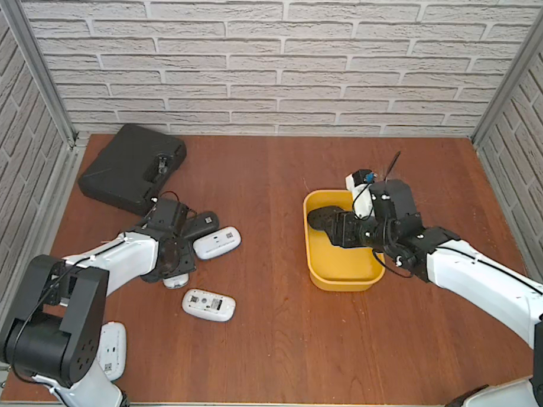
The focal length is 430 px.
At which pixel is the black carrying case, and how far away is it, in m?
(127, 173), 1.070 m
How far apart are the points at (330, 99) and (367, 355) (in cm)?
65.5
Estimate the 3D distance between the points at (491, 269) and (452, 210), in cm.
56.5
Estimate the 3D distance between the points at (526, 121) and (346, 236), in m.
0.626
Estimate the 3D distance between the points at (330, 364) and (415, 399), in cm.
16.6
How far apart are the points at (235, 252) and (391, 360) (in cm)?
39.4
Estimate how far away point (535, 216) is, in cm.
102.1
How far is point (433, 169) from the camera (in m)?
1.159
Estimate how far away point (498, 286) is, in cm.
52.4
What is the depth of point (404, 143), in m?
1.230
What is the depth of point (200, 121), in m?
1.239
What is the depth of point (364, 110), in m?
1.202
